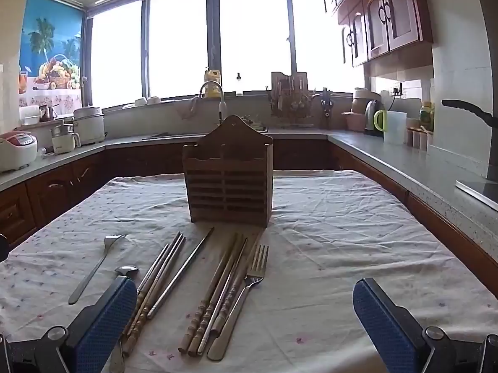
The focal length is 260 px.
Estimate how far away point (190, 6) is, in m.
1.813
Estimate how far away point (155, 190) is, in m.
0.661
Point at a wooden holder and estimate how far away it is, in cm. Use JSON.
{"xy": [228, 168], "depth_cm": 41.9}
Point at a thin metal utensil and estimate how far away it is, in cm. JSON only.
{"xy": [197, 249], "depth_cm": 37.3}
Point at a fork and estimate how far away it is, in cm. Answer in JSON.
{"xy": [258, 266], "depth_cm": 32.9}
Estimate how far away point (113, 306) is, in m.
0.081
